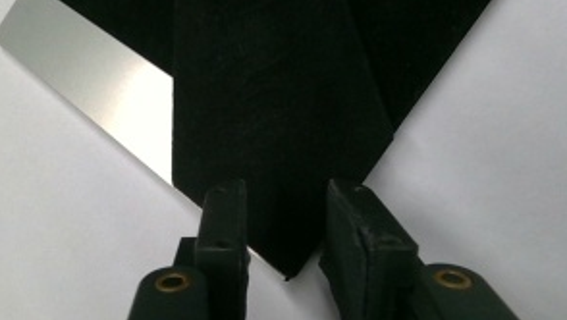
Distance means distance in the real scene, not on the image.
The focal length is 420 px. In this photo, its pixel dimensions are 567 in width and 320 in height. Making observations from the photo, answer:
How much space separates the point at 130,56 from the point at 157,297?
112 millimetres

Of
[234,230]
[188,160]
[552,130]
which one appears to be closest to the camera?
[234,230]

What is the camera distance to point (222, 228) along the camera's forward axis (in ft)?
0.251

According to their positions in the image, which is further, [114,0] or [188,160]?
[114,0]

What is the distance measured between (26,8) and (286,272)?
0.501 ft

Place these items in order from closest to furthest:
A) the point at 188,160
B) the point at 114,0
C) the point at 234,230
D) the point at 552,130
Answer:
the point at 234,230 < the point at 552,130 < the point at 188,160 < the point at 114,0

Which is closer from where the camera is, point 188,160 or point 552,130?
point 552,130

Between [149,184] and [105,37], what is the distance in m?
0.061

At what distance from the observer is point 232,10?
0.128 m

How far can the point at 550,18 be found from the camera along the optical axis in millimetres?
118

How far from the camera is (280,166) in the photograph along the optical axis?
108 millimetres

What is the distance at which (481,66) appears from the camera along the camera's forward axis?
0.394ft

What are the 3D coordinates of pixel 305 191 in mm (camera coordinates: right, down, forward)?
(5, 8, 104)

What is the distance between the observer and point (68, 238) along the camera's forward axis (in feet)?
0.469

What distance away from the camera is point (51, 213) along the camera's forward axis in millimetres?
147

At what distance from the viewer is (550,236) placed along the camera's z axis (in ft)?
0.353

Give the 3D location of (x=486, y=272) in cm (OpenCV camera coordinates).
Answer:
(5.2, 2.9, 10.9)

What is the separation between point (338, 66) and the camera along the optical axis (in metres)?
0.109

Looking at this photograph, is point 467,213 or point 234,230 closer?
point 234,230

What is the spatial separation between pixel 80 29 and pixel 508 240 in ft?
0.529

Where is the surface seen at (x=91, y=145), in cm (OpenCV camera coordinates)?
(-7.0, -0.5, 14.8)

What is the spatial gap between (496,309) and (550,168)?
0.064 m

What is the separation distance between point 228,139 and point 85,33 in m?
0.085
